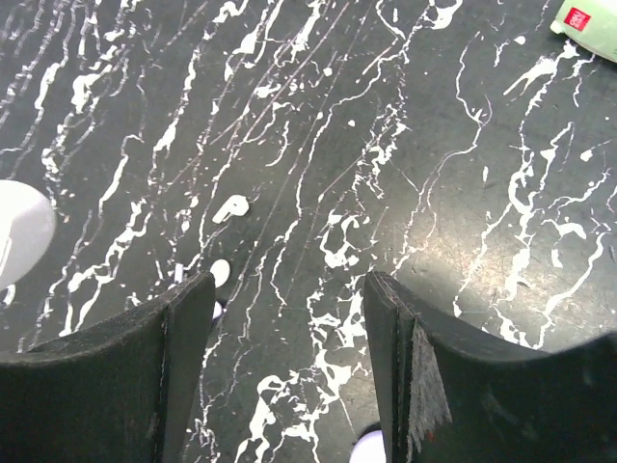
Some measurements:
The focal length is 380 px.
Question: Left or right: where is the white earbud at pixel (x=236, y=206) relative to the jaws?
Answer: Going by the photo, left.

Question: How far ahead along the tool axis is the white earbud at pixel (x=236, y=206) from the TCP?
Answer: 12.8cm forward.

